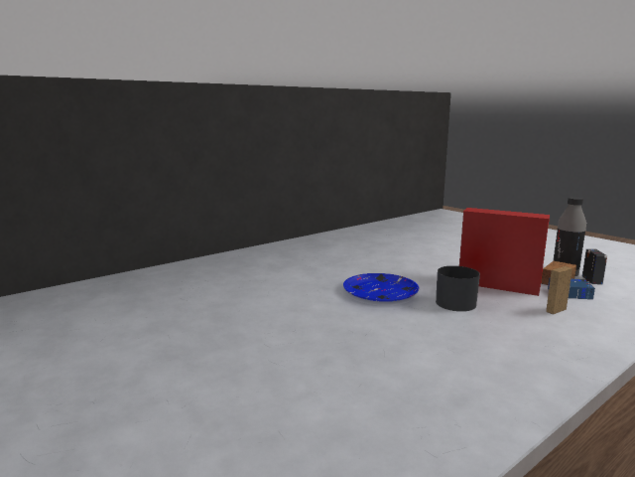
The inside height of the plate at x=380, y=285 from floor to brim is 1 cm.
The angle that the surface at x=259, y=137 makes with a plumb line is 0°.
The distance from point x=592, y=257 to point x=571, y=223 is 8 cm.
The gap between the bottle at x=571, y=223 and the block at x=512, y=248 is 12 cm.
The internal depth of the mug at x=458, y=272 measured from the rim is 6 cm.
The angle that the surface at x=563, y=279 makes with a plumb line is 1°.
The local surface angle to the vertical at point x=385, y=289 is 90°.
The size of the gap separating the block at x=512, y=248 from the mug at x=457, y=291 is 4 cm.
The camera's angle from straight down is 75°.
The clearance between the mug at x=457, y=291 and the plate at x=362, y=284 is 4 cm.
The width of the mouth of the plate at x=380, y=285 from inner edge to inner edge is 15 cm.
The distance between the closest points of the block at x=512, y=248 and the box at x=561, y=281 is 6 cm.
